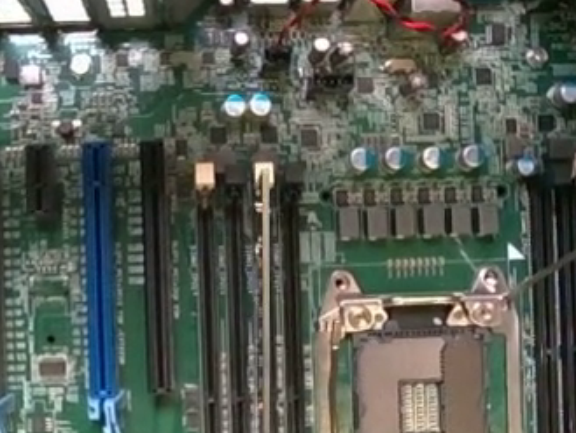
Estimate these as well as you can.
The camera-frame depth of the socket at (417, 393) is 26cm.
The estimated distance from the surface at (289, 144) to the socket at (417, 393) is 10cm.
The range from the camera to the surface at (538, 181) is 27cm.
